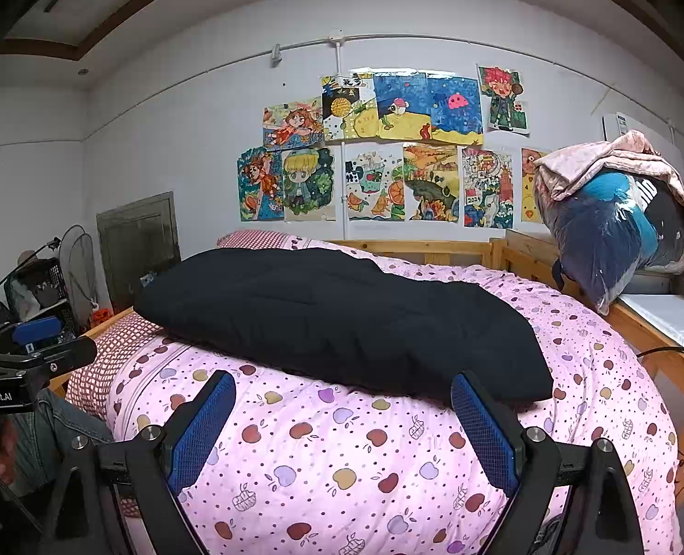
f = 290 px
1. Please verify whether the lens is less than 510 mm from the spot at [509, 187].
no
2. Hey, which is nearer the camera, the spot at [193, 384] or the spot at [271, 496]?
the spot at [271, 496]
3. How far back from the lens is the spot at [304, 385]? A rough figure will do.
281 mm
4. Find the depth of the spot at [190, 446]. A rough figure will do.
66 mm
